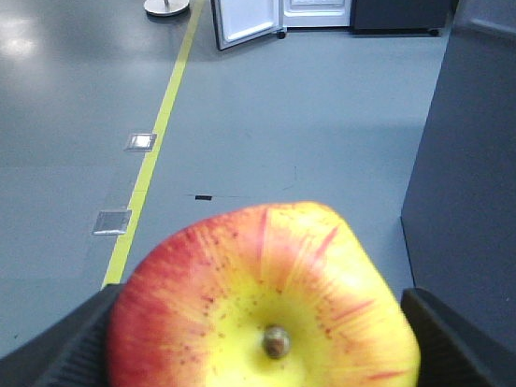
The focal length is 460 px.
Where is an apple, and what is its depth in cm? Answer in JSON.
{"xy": [260, 330], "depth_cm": 10.3}
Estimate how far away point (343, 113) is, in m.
2.019
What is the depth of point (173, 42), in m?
2.515
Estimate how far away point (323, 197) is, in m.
1.683
